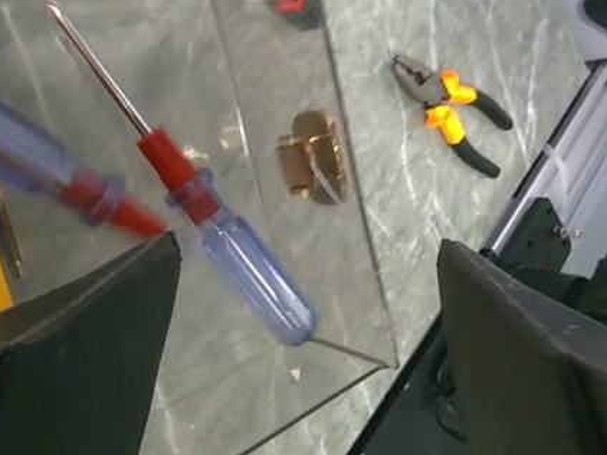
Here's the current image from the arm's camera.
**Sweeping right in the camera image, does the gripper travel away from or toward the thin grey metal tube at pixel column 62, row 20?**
away from

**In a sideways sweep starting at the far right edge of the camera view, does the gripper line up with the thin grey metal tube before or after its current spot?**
after

